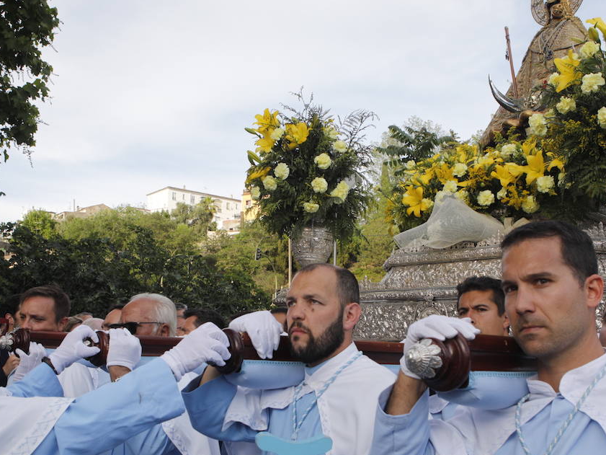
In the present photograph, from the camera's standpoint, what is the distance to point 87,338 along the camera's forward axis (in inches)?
154

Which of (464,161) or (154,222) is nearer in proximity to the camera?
(464,161)

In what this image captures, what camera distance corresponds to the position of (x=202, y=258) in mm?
14296

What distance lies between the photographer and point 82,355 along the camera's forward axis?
151 inches

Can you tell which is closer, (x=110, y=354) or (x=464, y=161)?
(x=110, y=354)

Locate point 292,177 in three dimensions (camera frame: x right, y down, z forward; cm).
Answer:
(-12, -54, 761)

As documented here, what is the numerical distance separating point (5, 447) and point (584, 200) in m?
5.54

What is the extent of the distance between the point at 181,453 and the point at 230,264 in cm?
3781

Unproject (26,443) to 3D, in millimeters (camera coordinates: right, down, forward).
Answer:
(-1076, 842, 2696)

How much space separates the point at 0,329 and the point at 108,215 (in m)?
61.4

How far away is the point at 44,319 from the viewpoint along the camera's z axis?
5.87m

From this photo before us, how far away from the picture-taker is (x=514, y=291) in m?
2.51

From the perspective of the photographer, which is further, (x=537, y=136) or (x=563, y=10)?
(x=563, y=10)

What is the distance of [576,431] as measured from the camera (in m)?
2.25

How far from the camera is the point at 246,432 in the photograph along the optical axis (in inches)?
133

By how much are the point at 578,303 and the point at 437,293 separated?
14.3 feet

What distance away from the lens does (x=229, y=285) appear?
1333cm

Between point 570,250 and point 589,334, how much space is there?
0.30 m

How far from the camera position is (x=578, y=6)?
10.2 metres

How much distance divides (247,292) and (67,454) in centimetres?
1097

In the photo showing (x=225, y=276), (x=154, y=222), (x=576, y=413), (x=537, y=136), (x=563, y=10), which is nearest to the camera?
(x=576, y=413)

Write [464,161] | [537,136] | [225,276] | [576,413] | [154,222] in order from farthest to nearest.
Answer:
[154,222] → [225,276] → [464,161] → [537,136] → [576,413]

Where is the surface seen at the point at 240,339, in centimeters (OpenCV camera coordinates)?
(-27, 49, 300)
